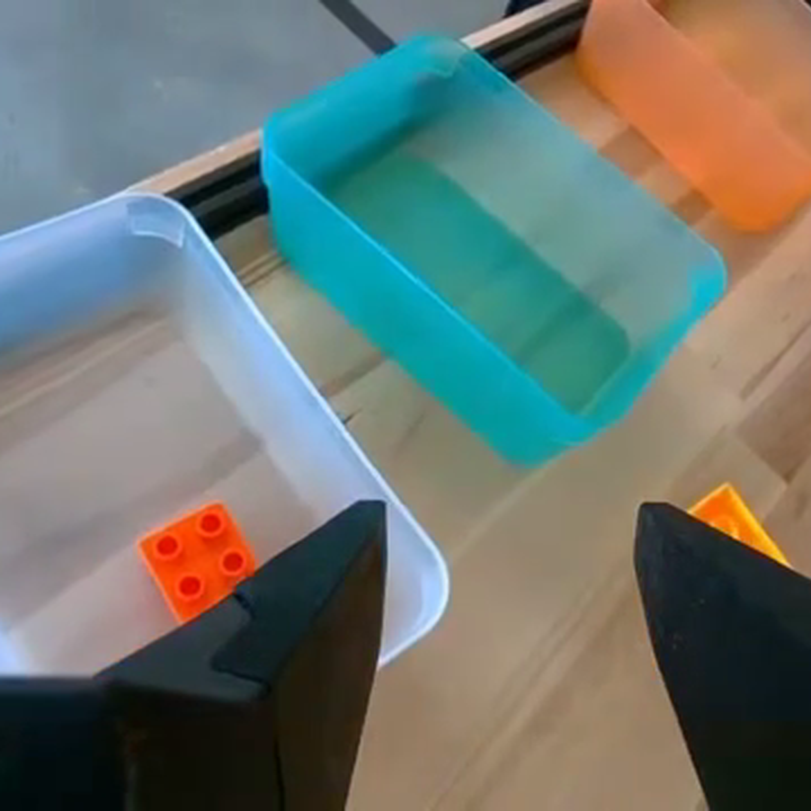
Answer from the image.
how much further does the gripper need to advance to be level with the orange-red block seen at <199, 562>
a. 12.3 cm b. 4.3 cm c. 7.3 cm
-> a.
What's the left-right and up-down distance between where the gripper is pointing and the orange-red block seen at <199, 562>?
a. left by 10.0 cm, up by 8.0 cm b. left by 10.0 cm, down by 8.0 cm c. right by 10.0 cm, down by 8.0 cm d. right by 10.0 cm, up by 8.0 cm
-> b.
